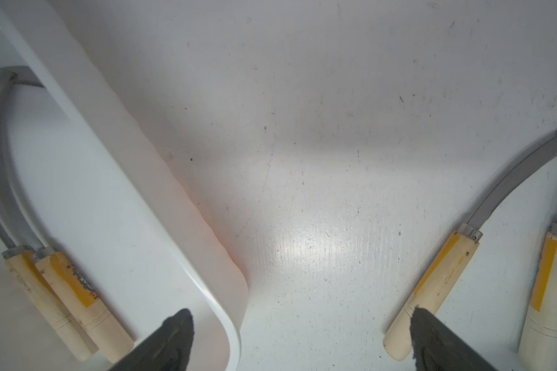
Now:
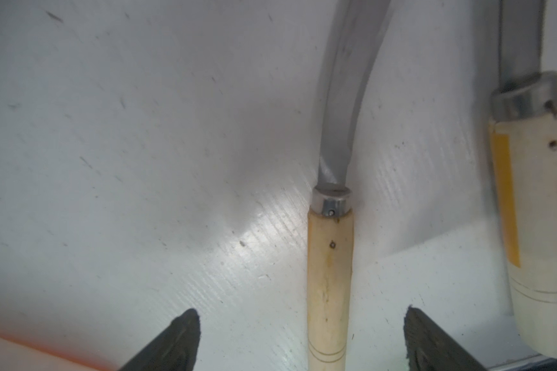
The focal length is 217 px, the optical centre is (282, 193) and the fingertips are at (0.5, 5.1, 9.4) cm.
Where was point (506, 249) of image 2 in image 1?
[532, 301]
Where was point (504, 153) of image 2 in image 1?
[553, 248]
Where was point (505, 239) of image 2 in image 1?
[534, 295]
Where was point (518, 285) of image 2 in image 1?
[532, 323]
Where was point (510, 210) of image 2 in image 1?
[545, 276]
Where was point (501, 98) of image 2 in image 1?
out of view
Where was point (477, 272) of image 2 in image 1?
[508, 312]
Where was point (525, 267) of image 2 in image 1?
[542, 311]
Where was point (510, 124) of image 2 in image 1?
out of view
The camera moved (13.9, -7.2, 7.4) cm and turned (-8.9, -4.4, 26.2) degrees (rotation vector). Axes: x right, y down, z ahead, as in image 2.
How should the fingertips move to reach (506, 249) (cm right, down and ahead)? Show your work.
Same point in image 1: (532, 301)
Lens distortion: small
Corrected for the turn = (532, 301) rotated by (8.9, 4.4, -26.2) degrees = (585, 140)
Disparity in y = 140 - 249 = -109 px
Pixels from centre = 140 - 193 = -53 px
Depth = (focal length * move down - pixels from centre * move ahead) / disparity = (217 * (-7.2) - (-53) * 7.4) / (-109) = (-1562.4 - (-392.2)) / (-109) = -1170.2 / (-109) = 10.7 cm
Right of the camera ≈ 11.1 cm
Down from the camera ≈ 2.6 cm
From the fingertips = (right, down, depth) - fingertips = (11.1, 2.6, 10.7) - (0.5, 5.1, 9.4) = (10.6, -2.5, 1.3) cm
If I closed now, would that point be between the fingertips? no
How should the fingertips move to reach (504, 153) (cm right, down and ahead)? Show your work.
Same point in image 1: (553, 248)
Lens distortion: small
Corrected for the turn = (553, 248) rotated by (8.9, 4.4, -26.2) degrees = (594, 74)
Disparity in x = 594 - 504 = 90 px
Pixels from centre = 594 - 282 = 312 px
Depth = (focal length * move right - pixels from centre * move ahead) / disparity = (217 * 13.9 - 312 * 7.4) / 90 = (3016.3 - 2308.8) / 90 = 707.5 / 90 = 7.9 cm
Right of the camera = (x - centre x) * depth / focal length = (504 - 282) * 7.9 / 217 = 8.1 cm
Down from the camera = (y - centre y) * depth / focal length = (153 - 193) * 7.9 / 217 = -1.5 cm
From the fingertips = (right, down, depth) - fingertips = (8.1, -1.5, 7.9) - (0.5, 5.1, 9.4) = (7.6, -6.6, -1.5) cm
If I closed now, would that point be between the fingertips? no
